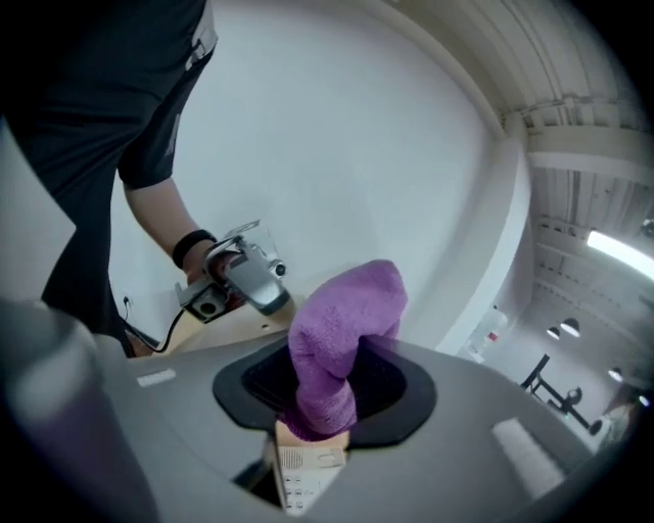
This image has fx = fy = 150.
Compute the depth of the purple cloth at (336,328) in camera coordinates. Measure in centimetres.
Somewhere near 8.1 cm.

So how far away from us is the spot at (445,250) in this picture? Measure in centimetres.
Looks like 88.5 cm.

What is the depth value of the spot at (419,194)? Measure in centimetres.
It's about 71.5 cm away.

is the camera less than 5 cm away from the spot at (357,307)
nope

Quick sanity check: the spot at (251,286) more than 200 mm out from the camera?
nope

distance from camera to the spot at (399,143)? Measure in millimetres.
About 608 mm from the camera.

